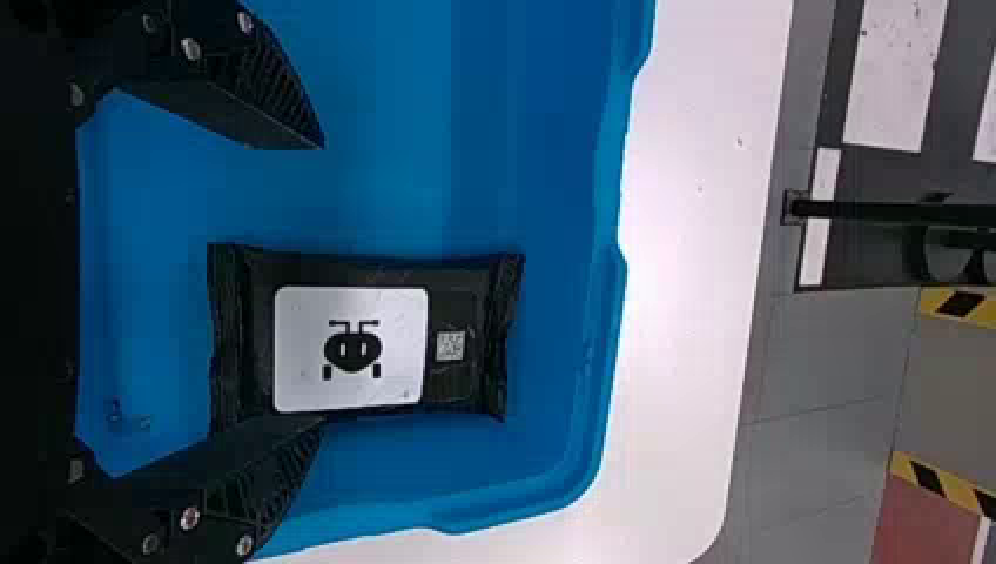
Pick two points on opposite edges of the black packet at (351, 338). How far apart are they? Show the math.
Physical size: about 13.3 cm
Edges: (214, 338), (506, 338)
Size in the image = 506 - 214 = 292 px
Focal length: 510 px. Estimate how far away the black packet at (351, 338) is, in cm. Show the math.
Depth = focal length * physical size / size in the image = 510 * 13.3 / 292 = 23.2 cm
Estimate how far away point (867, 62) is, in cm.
149.6
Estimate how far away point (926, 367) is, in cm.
178.4
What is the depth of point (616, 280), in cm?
22.5
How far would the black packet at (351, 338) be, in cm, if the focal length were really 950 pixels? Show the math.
Depth = focal length * physical size / size in the image = 950 * 13.3 / 292 = 43.3 cm
